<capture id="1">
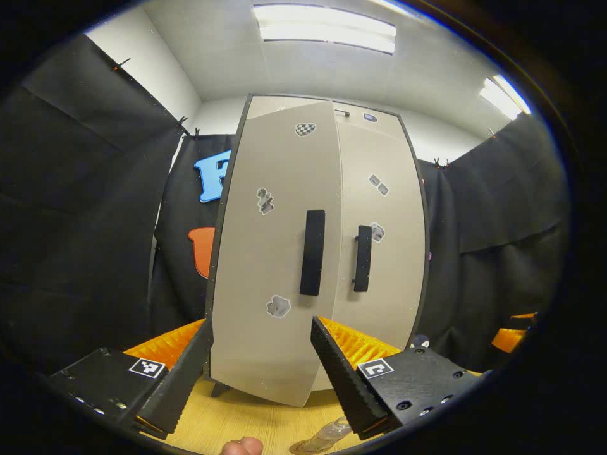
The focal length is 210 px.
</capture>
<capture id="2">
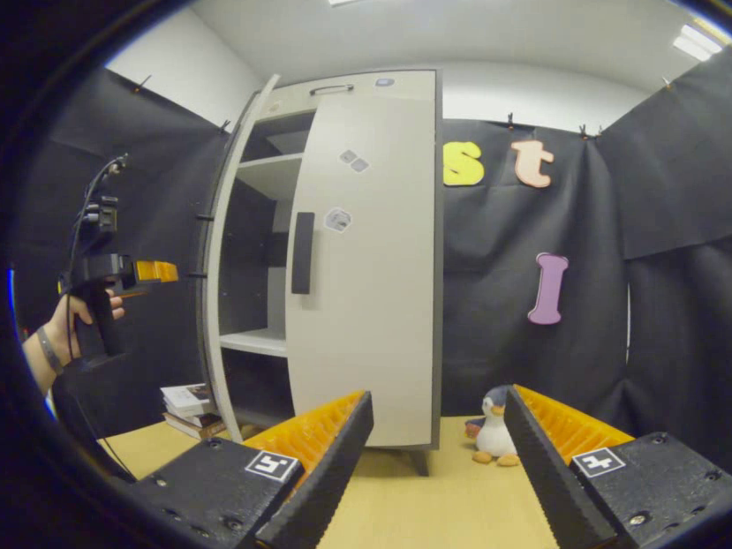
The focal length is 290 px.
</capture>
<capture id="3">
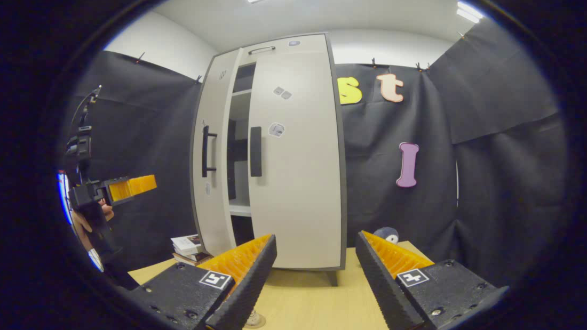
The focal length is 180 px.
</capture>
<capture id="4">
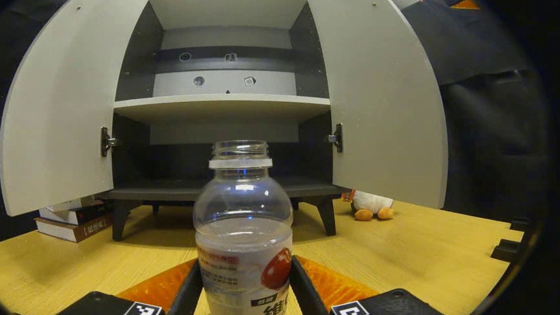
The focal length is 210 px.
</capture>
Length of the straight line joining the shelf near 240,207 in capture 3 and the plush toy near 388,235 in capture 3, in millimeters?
Roughly 570 millimetres
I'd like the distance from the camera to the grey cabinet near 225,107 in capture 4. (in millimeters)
Roughly 391 millimetres
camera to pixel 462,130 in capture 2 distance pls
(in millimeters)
Roughly 1047 millimetres
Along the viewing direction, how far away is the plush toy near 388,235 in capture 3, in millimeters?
Roughly 512 millimetres
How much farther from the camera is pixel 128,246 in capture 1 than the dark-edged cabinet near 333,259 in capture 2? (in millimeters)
122 millimetres
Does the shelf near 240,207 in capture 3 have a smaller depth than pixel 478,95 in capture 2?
Yes
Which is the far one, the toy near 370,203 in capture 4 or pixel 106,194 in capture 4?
The toy near 370,203 in capture 4
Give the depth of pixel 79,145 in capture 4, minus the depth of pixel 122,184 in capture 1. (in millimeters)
-379 millimetres
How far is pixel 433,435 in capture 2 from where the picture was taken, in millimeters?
Roughly 465 millimetres
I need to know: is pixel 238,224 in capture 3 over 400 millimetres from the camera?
Yes
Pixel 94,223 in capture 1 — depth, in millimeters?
Roughly 437 millimetres
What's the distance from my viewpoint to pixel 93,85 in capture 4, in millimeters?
Roughly 212 millimetres
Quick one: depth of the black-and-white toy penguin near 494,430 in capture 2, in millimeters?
Roughly 559 millimetres
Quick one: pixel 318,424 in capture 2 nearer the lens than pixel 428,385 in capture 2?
Yes
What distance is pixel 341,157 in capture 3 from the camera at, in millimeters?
Roughly 444 millimetres
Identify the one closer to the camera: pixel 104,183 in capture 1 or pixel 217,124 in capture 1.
Pixel 104,183 in capture 1
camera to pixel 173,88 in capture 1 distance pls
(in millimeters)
Roughly 1362 millimetres
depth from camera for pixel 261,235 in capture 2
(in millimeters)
Roughly 792 millimetres
